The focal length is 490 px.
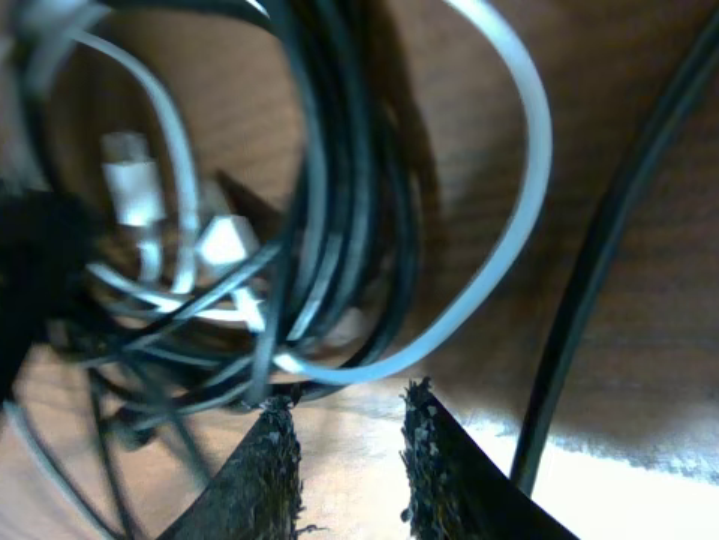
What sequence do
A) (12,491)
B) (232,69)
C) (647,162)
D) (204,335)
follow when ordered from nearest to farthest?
1. (647,162)
2. (232,69)
3. (204,335)
4. (12,491)

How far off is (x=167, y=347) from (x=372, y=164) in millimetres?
80

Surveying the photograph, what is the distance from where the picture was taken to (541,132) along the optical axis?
0.267 ft

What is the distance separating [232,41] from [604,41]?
0.073m

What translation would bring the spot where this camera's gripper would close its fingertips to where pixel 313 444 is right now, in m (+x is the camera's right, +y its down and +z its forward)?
(-0.007, 0.010, 0.029)

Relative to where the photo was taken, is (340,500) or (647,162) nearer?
(647,162)

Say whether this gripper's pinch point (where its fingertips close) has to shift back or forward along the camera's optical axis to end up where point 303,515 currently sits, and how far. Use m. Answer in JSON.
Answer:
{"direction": "forward", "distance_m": 0.037}

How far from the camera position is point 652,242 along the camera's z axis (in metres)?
0.078

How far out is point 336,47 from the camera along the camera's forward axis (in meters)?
0.090

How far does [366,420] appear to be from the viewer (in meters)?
0.114

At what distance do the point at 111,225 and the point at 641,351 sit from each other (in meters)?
0.136

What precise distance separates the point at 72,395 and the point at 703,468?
0.633 feet

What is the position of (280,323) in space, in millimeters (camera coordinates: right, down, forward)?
(-18, 12, 107)

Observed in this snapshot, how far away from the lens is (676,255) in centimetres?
7.7

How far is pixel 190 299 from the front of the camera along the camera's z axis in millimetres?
125

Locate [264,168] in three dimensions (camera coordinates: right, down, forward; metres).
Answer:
(-0.022, -0.023, 0.109)

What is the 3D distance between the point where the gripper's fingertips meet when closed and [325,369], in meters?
0.020

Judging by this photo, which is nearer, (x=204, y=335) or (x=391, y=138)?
(x=391, y=138)

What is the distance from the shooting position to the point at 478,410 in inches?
3.93

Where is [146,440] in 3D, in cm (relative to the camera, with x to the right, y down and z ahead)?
(-7.1, 5.6, 15.7)

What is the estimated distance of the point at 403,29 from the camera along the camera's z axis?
3.43 inches

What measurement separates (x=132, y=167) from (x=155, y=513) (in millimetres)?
126

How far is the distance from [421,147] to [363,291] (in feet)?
0.104

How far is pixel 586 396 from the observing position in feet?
0.292

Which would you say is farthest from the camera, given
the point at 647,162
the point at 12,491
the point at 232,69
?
the point at 12,491

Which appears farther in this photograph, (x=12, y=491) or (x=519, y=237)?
(x=12, y=491)

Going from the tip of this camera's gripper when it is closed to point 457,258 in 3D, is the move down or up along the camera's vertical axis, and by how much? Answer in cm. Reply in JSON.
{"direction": "up", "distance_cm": 3.7}
